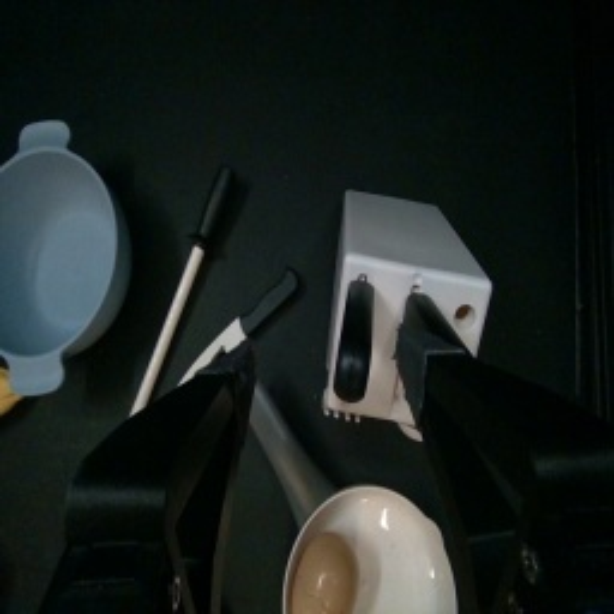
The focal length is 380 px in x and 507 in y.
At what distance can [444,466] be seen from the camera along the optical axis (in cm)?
11.2

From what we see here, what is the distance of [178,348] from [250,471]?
0.317 ft

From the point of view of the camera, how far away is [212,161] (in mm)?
336

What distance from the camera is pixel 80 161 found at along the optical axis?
28.4 cm

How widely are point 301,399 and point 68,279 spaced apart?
215mm

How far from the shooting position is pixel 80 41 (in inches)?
14.30

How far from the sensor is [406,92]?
0.332 m

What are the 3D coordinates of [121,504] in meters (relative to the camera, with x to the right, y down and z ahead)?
(-0.035, 0.028, 0.070)

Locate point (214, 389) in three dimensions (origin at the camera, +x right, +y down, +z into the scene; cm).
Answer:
(-2.6, 1.7, 10.3)

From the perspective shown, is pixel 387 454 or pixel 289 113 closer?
pixel 387 454

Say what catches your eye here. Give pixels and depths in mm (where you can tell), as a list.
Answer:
- cleaver handle (356, 339): 140 mm
- dark-handled knife (241, 332)
- slim utensil (181, 291): 310 mm
- white-rimmed cup (365, 557): 277 mm
- blue bowl (53, 241): 326 mm
- small whitish block (420, 284): 176 mm

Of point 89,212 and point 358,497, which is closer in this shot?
point 358,497

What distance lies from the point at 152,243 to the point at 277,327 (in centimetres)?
12.5

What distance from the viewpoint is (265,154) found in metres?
0.334

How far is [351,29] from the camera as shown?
0.344 meters

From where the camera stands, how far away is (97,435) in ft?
1.020

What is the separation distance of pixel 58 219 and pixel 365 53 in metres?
0.293
